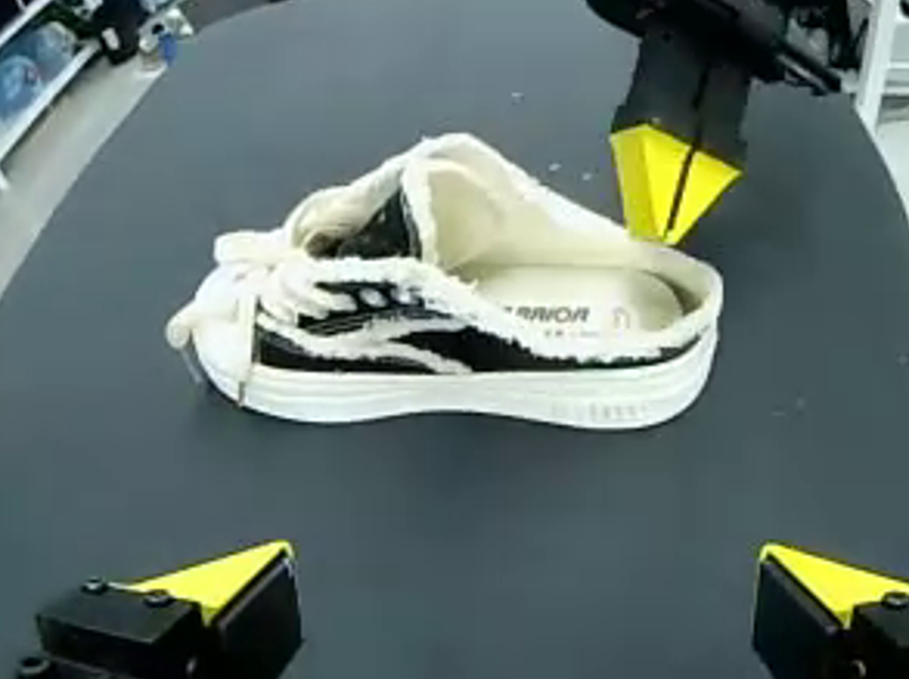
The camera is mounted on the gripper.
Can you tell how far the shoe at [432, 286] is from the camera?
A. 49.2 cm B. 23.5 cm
B. 23.5 cm
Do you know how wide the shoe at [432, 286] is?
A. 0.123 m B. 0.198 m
A. 0.123 m
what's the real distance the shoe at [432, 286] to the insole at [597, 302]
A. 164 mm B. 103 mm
B. 103 mm
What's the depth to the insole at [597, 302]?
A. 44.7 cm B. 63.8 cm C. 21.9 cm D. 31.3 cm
D. 31.3 cm
